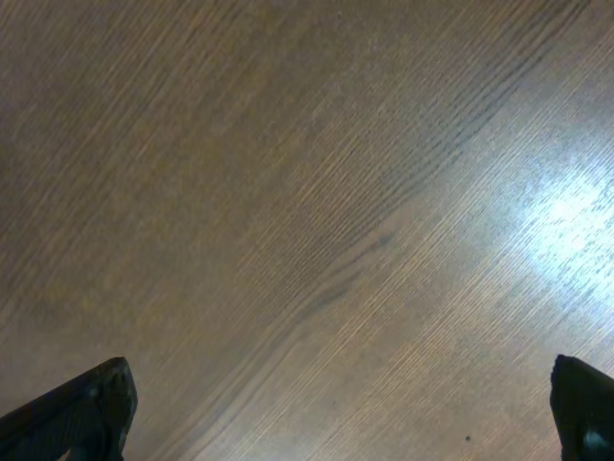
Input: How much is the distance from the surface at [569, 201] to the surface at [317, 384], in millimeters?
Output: 231 millimeters
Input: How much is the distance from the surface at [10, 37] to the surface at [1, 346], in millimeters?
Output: 212 millimeters
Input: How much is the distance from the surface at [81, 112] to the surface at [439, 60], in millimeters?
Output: 235 millimeters
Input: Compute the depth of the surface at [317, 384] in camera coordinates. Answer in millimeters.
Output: 320 millimeters
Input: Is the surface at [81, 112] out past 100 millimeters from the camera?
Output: yes
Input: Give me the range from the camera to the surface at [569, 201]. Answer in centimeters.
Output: 28.6 centimeters
